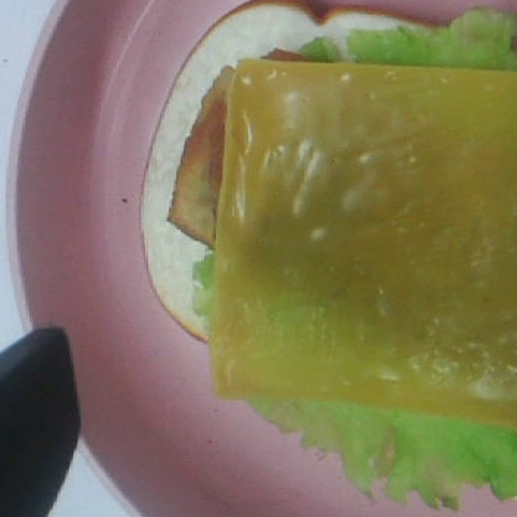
Prompt: If you want to line up with the cheese, is it a left or a right move? Reply in plain English.
Response: Measured against the claw, the cheese lies right.

Prompt: What's the forward offset of the cheese from the fingertips along the tool axis? [cm] Reply in plain English.
Response: Looking down the gripper's axis, the fingertips are behind the cheese by 4.4cm.

